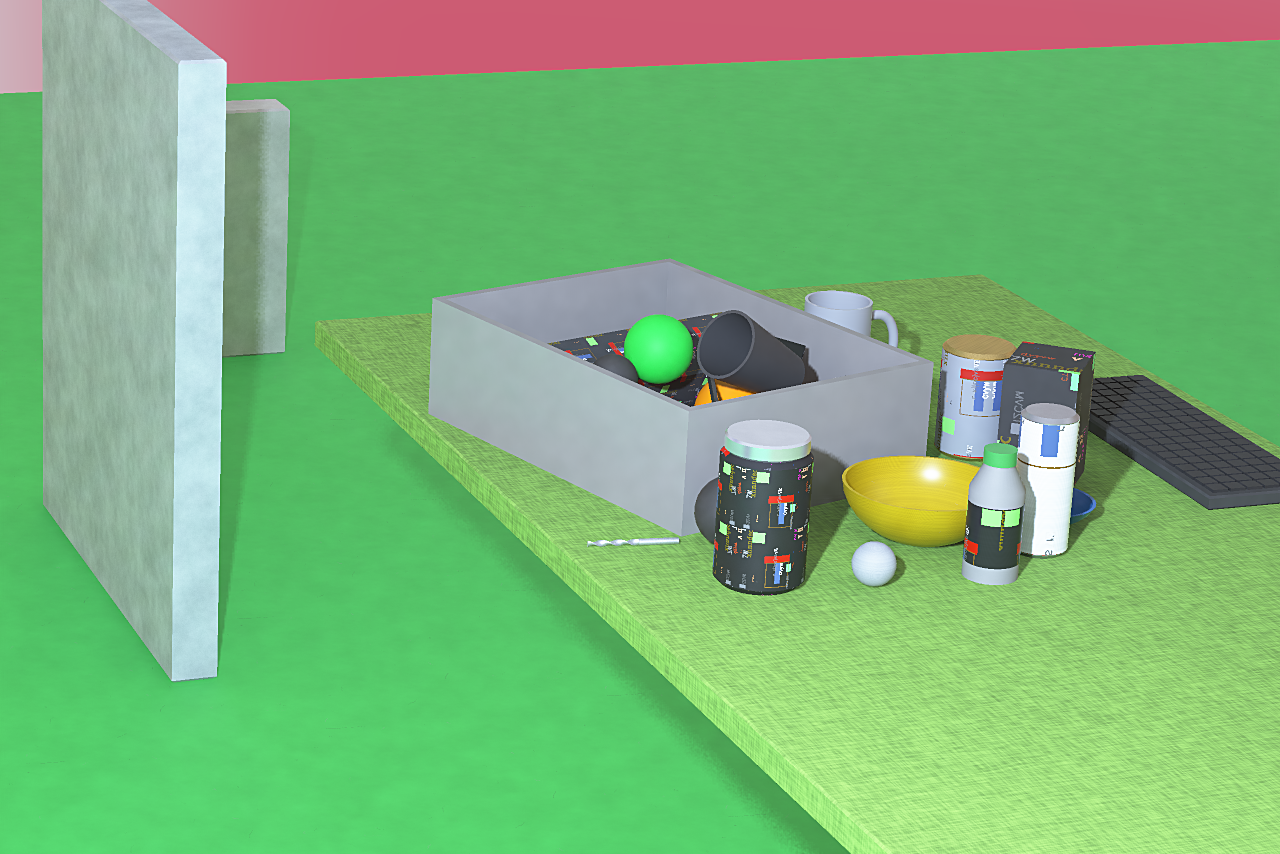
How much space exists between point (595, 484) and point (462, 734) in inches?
49.14

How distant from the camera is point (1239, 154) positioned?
7635 mm

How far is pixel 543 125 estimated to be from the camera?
297.13 inches

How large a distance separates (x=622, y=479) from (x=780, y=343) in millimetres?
212

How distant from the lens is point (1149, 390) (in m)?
3.600

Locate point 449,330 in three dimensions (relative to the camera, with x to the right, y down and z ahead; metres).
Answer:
(-0.186, -0.094, 3.402)

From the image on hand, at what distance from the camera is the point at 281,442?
215.55 inches

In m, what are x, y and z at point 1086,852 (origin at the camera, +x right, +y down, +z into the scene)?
(0.330, 0.315, 2.572)

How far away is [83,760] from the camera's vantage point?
4.303 m

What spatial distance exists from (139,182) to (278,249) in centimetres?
135.1

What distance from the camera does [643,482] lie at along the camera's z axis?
319.3 cm

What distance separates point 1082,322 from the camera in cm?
634.1

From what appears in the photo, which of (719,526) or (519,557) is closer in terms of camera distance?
(719,526)

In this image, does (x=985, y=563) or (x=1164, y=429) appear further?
(x=1164, y=429)

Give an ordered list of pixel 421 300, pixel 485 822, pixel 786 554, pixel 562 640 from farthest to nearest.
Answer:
pixel 421 300
pixel 562 640
pixel 485 822
pixel 786 554

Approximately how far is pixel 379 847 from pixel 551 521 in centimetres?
104.5

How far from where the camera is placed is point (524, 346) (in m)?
3.307

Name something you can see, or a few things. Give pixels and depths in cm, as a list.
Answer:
- ball [659,348]: 329.7 cm
- bowl [911,498]: 324.6 cm
